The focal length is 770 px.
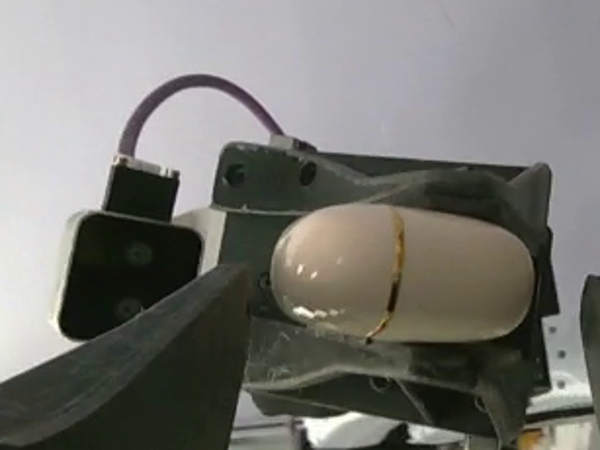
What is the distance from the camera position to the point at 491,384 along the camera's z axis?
139mm

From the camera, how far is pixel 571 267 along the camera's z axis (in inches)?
29.16

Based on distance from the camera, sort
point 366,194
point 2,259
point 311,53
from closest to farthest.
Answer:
point 366,194
point 311,53
point 2,259

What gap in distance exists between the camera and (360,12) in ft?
2.208

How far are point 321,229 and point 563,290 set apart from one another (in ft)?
2.216

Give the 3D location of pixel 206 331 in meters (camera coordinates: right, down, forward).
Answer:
(-0.014, 0.017, 0.126)

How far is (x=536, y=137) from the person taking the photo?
698 mm

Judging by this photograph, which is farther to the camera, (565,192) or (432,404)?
(565,192)

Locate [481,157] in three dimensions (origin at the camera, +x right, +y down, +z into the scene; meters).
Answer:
(0.172, -0.064, 0.710)

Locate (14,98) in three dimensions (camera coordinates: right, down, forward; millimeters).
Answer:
(-253, -114, 732)

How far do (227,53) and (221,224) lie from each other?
18.07 inches

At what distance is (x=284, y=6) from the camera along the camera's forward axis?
2.224ft

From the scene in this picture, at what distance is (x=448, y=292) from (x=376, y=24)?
0.586m

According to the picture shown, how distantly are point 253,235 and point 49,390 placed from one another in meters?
0.152

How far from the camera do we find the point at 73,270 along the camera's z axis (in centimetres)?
25.3

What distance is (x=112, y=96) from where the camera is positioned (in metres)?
0.724

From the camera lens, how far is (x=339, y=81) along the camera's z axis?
69.8 centimetres

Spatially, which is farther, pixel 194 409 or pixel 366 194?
pixel 366 194

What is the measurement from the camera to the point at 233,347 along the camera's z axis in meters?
0.143

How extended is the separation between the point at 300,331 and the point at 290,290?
6.8 cm

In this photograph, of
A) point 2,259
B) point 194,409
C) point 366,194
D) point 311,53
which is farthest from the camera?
point 2,259

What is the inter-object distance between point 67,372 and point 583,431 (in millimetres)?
946

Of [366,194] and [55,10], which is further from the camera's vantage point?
[55,10]
